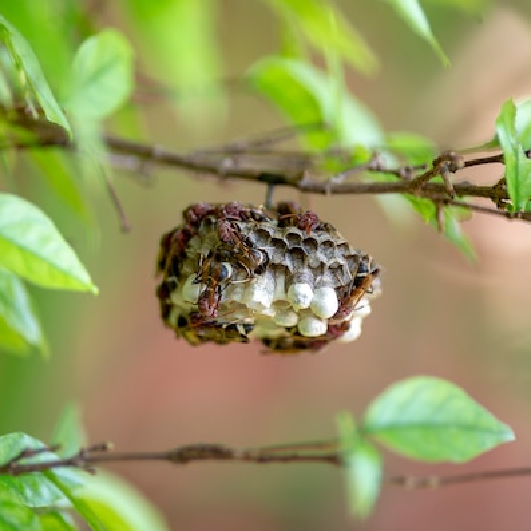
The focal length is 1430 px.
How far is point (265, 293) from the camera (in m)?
0.32
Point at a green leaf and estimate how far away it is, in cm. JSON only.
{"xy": [14, 236], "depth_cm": 28.4}
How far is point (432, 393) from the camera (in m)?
0.38
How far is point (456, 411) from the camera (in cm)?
36.5
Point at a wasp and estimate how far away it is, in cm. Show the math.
Location: (357, 289)
Edges: (335, 323), (372, 260)
Apparent size = √((372 - 335)² + (323 - 260)²) = 73 px
Physical size ≈ 1.7 cm
Distance = focal length × physical size / apparent size = 1430 × 1.7 / 73 = 33.3 cm
